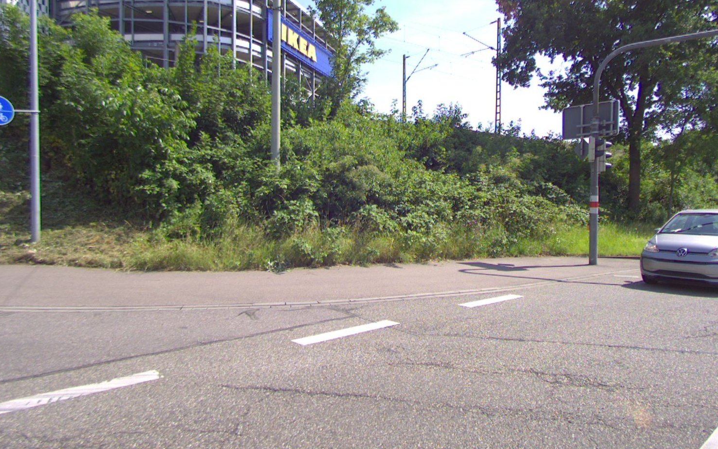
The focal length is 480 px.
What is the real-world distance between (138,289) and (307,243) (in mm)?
3504

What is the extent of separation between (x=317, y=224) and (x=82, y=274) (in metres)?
5.02

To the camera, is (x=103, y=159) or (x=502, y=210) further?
(x=502, y=210)

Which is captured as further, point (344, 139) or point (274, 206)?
point (344, 139)

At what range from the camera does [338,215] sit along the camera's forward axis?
12.3 meters

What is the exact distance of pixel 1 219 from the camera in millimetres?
11626

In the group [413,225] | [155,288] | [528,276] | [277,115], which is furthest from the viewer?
[277,115]

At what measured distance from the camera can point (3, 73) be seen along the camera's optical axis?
13766mm

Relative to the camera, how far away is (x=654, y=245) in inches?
373

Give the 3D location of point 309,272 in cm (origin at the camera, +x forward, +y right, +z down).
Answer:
(997, -102, 94)

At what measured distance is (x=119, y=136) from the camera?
1322 centimetres

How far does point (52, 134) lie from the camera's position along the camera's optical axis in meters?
13.7

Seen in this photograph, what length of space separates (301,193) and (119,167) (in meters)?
5.39

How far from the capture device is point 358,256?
11347mm

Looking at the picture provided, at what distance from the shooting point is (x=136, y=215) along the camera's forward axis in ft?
40.6

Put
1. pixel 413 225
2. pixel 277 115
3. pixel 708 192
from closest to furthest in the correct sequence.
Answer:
pixel 413 225, pixel 277 115, pixel 708 192

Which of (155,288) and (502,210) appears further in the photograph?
(502,210)

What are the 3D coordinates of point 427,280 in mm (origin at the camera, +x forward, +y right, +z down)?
(9332, 1316, 1020)

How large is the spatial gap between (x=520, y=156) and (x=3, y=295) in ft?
55.2

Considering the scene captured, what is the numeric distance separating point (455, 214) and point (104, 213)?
32.5ft

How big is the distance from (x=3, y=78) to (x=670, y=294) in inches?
684

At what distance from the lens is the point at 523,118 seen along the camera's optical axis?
2504 centimetres

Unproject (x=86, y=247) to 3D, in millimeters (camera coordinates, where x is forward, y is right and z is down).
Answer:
(10520, -5925, 486)
